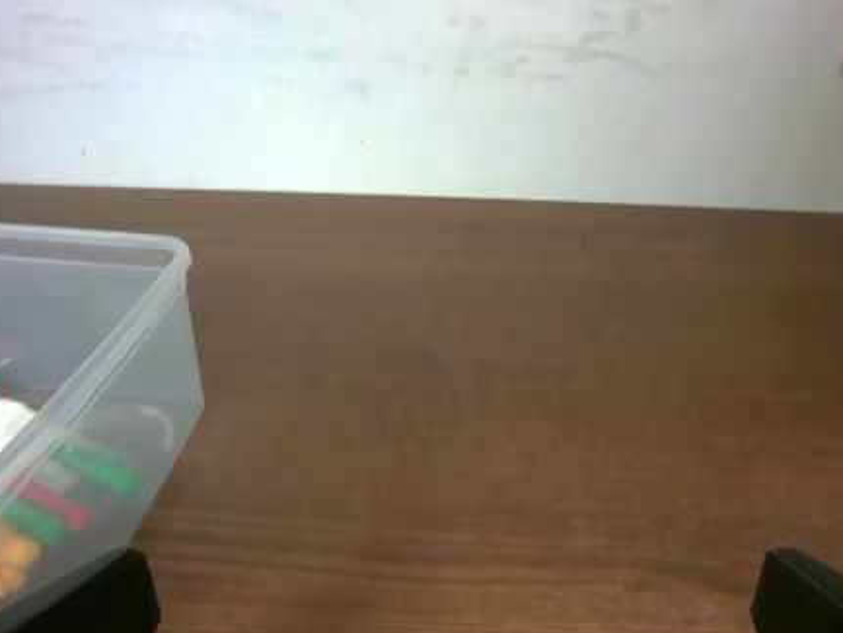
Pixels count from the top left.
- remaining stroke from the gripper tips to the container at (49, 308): 24.0 cm.
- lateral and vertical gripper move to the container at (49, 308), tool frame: Left: 21.4 cm; down: 4.8 cm.
